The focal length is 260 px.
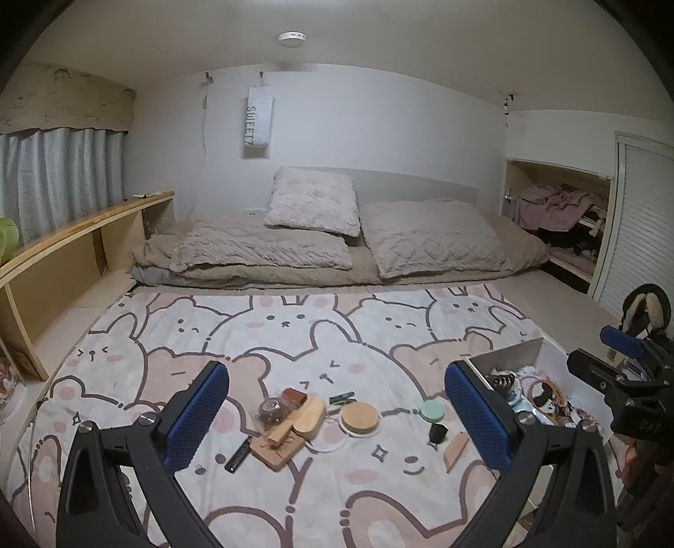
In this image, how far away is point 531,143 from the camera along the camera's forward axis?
1009 mm

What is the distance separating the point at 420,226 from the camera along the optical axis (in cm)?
104.3

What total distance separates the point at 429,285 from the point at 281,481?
0.838 metres

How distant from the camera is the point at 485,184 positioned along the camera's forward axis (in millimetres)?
1331

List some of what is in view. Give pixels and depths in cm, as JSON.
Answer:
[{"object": "round wooden lid", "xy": [359, 416], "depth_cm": 41.7}]

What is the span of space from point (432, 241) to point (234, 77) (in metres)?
1.219

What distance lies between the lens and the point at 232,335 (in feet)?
2.086

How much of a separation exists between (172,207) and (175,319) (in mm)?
777

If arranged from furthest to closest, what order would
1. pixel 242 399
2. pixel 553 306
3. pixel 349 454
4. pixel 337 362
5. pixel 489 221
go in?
pixel 489 221, pixel 553 306, pixel 337 362, pixel 242 399, pixel 349 454

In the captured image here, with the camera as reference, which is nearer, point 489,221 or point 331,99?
point 331,99

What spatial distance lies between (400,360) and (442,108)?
135.3cm

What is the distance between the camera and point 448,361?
0.578 meters

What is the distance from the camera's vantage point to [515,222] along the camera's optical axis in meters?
1.293

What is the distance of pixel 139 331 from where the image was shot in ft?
1.837

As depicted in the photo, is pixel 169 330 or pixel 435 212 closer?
pixel 169 330

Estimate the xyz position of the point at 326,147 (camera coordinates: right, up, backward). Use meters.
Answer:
(-0.041, 0.688, -1.123)

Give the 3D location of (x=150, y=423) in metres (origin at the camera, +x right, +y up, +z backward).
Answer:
(-0.059, -0.043, -0.059)

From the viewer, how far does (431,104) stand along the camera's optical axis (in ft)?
3.531
